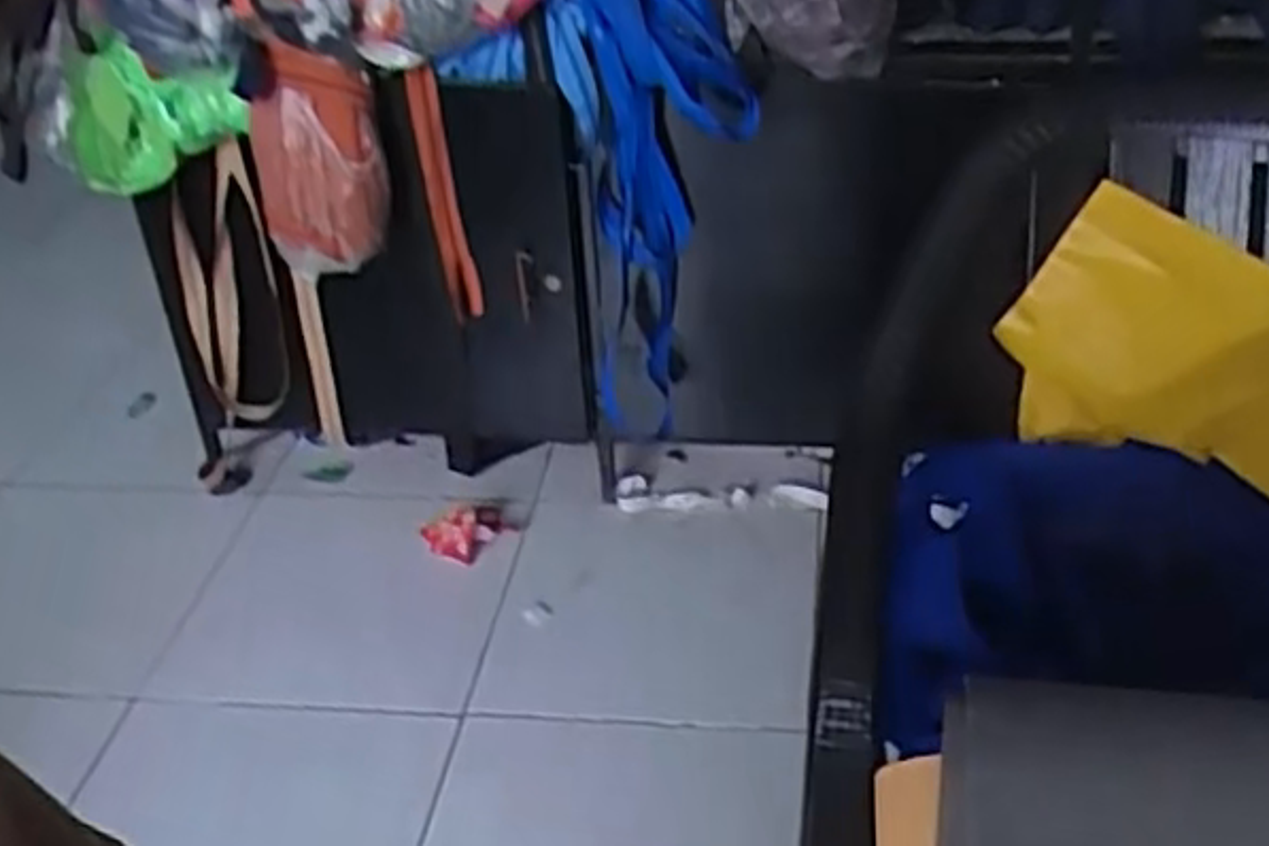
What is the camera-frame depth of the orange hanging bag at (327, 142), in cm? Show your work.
Edge pixels: (273, 38), (315, 275)
True size across the view ≈ 27.5 cm
Size in pixels = √((315 - 273)² + (275 - 38)²) = 241 px
Focal length ≈ 1310 px
Depth = focal length · true size / size in pixels = 1310 · 27.5 / 241 = 149.5 cm
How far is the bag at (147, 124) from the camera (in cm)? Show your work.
Edge pixels: (68, 116), (249, 116)
True size across the view ≈ 21.2 cm
Size in pixels = 249 - 68 = 181 px
Depth = focal length · true size / size in pixels = 1310 · 21.2 / 181 = 153.4 cm
